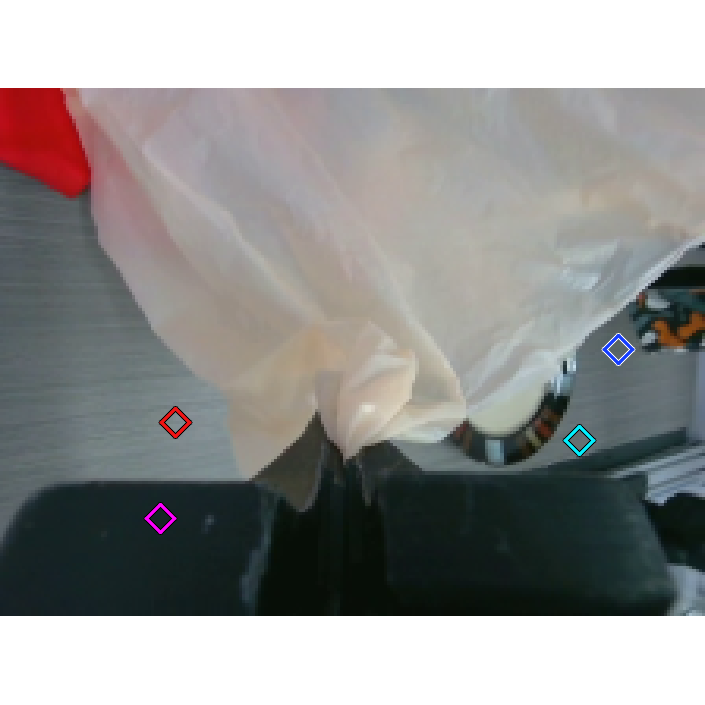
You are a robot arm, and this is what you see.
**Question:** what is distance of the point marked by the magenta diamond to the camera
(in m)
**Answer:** 0.032 metres

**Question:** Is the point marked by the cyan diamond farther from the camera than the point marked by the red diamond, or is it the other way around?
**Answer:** the point marked by the cyan diamond

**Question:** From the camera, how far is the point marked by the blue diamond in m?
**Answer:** 0.632 metres

